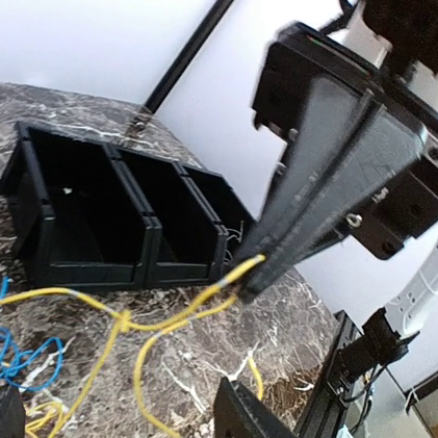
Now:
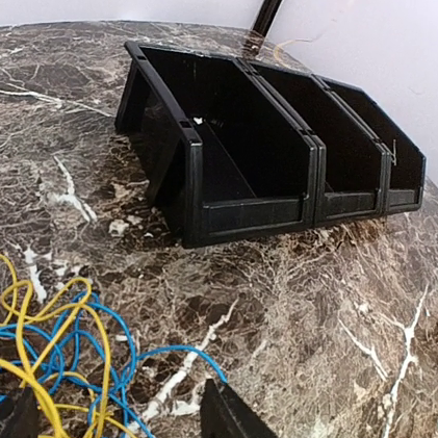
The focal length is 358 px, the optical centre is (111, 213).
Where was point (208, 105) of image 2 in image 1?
[78, 178]
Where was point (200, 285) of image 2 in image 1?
[45, 323]
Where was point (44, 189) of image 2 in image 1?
out of view
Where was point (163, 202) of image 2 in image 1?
[24, 256]
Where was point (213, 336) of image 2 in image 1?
[51, 362]
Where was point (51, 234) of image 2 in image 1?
out of view
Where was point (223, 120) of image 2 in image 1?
[88, 192]
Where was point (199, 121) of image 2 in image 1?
[68, 191]
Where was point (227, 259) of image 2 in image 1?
[69, 306]
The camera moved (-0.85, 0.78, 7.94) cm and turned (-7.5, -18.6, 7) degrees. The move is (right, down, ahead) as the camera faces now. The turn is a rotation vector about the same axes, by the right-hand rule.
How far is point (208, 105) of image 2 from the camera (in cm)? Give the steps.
Same point in image 1: (78, 178)
Lens distortion: too large to triangulate
Depth: about 35.4 cm
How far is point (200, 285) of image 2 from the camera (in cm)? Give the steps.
Same point in image 1: (45, 323)
Lens distortion: too large to triangulate
Depth: about 23.5 cm
